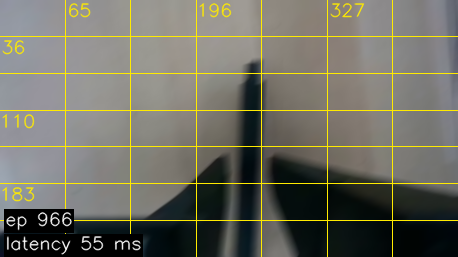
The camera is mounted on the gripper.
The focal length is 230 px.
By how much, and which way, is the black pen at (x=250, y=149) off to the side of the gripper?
0.001 metres to the right.

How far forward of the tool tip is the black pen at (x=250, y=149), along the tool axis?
0.012 metres.

